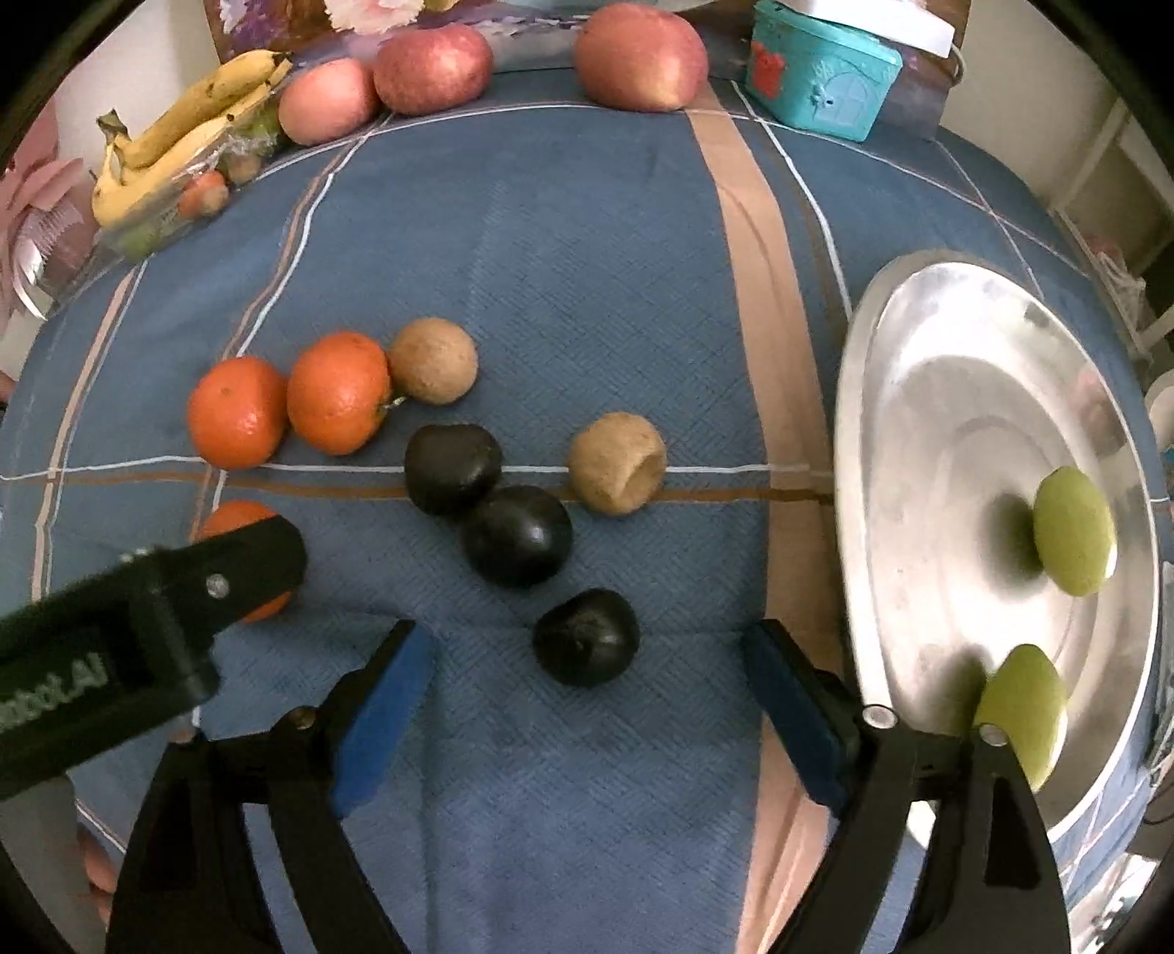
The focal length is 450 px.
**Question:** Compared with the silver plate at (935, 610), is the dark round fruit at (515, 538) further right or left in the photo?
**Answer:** Left

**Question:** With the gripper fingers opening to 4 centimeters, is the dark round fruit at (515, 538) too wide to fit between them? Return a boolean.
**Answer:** False

